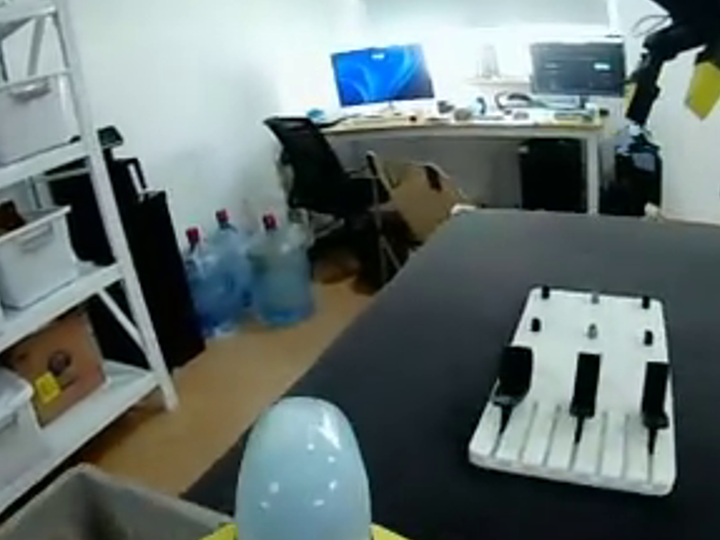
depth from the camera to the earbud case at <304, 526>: ~0.08 metres
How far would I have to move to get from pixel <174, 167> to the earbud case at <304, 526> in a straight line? ~2.46 metres
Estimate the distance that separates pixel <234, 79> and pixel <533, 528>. ~2.74 metres
